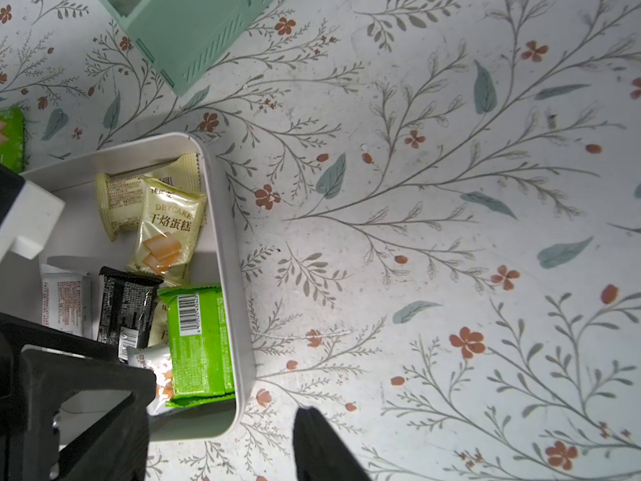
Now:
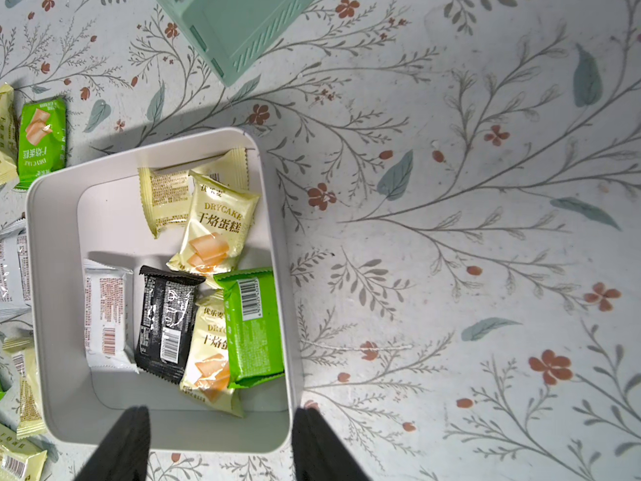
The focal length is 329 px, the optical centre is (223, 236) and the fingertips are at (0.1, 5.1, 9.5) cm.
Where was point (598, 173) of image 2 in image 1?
[497, 170]
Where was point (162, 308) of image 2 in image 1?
[120, 308]
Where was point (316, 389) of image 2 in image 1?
[267, 378]
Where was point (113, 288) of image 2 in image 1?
[70, 291]
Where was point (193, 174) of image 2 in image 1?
[143, 177]
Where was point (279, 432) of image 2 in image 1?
[227, 418]
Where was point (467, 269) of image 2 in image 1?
[395, 258]
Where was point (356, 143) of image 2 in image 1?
[297, 147]
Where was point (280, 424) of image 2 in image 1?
[229, 412]
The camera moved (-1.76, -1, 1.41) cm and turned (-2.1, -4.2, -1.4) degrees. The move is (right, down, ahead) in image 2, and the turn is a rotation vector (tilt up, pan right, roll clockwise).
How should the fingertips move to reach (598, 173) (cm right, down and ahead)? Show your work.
Same point in image 1: (497, 170)
Lens distortion: small
With the camera's turn undone = (497, 170) rotated by (2.1, 4.2, 1.4) degrees = (545, 160)
Shift in x = 545 − 598 = -53 px
Pixels from centre = 545 − 223 = 322 px
Depth = (focal length × move right − pixels from centre × move ahead) ÷ shift = (329 × (-1.76) − 322 × 1.41) ÷ (-53) = (-579.04 − 454.02) ÷ (-53) = -1033.06 ÷ (-53) = 19.5 cm
Right of the camera ≈ 22.3 cm
Down from the camera ≈ -3.5 cm
Offset = (right, down, depth) − fingertips = (22.3, -3.5, 19.5) − (0.1, 5.1, 9.5) = (22.2, -8.6, 10.0) cm
Between the fingers? no
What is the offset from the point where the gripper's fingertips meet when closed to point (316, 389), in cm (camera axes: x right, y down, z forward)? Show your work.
Same point in image 1: (267, 378)
Lens distortion: small
With the camera's turn undone = (267, 378) rotated by (2.1, 4.2, 1.4) degrees = (288, 367)
Shift in x = 288 − 316 = -28 px
Pixels from centre = 288 − 223 = 65 px
Depth = (focal length × move right − pixels from centre × move ahead) ÷ shift = (329 × (-1.76) − 65 × 1.41) ÷ (-28) = (-579.04 − 91.65) ÷ (-28) = -670.69 ÷ (-28) = 24.0 cm
Right of the camera ≈ 6.8 cm
Down from the camera ≈ 10.4 cm
Offset = (right, down, depth) − fingertips = (6.8, 10.4, 24.0) − (0.1, 5.1, 9.5) = (6.7, 5.3, 14.5) cm
Between the fingers? no
